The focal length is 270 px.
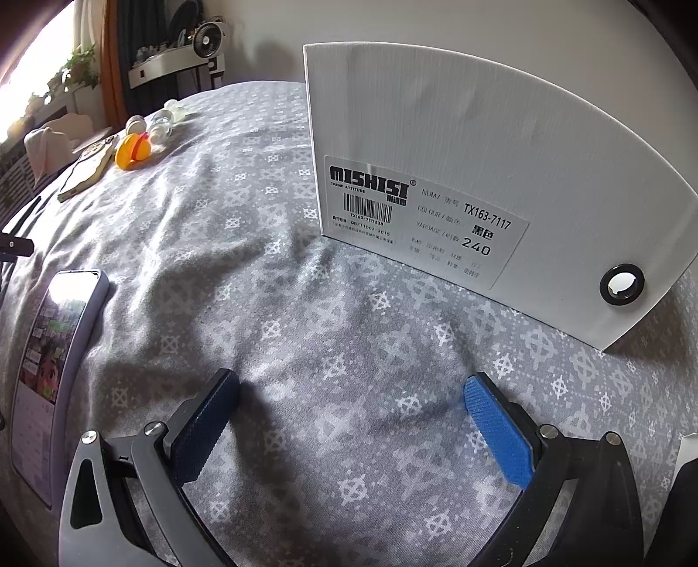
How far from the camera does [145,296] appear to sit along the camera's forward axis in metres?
0.138

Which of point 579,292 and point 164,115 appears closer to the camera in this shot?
point 579,292

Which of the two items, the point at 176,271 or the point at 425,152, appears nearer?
the point at 425,152

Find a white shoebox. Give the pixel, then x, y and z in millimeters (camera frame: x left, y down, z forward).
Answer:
(480, 183), at (-61, -52, 108)

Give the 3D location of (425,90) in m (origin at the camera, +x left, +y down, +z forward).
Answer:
(-0.032, -0.086, 0.085)

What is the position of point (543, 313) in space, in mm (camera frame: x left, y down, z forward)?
(-124, 12, 139)

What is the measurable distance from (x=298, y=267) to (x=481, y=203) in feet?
0.364

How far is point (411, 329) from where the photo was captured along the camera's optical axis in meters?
0.141

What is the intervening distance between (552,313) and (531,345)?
0.026 m

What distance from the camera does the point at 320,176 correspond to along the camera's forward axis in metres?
0.150

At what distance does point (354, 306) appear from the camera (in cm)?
14.9

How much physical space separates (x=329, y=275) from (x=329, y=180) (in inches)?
2.26

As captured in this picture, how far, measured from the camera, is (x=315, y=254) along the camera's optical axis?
171mm

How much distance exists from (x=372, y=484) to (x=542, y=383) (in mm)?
109

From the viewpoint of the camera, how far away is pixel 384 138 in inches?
4.49

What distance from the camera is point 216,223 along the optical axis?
0.178m

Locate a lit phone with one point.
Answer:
(53, 358)

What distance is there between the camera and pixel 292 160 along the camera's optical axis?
0.234 meters

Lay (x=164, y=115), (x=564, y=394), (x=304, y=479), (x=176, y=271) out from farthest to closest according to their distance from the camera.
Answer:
1. (x=164, y=115)
2. (x=176, y=271)
3. (x=564, y=394)
4. (x=304, y=479)
